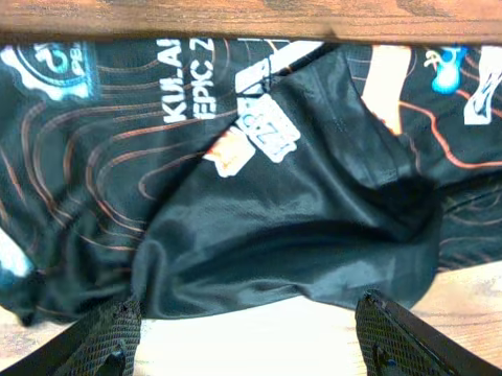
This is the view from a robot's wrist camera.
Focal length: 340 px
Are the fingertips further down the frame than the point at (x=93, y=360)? No.
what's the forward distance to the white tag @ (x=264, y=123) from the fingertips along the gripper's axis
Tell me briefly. 128 millimeters in the pointing direction.
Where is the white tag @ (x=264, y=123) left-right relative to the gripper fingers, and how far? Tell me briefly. Just about 9 millimeters to the right.
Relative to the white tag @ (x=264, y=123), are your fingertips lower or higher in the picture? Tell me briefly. In the picture, the fingertips appear lower than the white tag @ (x=264, y=123).
